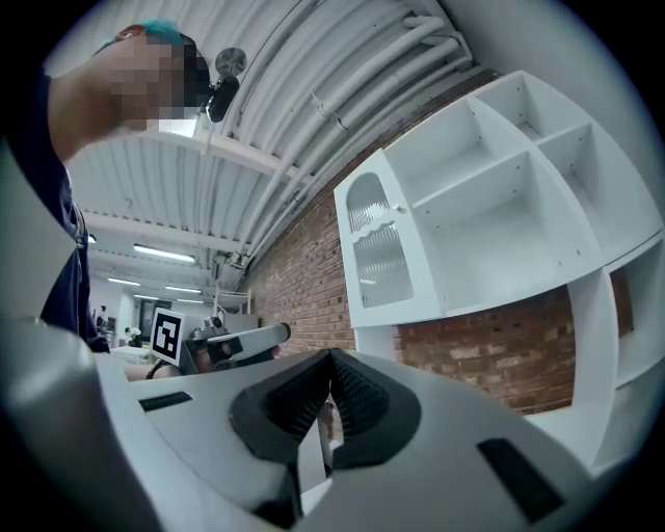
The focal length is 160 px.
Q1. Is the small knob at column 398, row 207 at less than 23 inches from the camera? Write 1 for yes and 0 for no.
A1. 1

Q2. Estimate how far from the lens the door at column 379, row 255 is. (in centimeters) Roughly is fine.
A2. 49 centimeters or so.

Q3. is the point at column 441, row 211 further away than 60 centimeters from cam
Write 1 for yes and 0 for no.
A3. 0

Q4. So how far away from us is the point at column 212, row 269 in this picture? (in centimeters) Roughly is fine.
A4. The point at column 212, row 269 sits about 308 centimeters away.

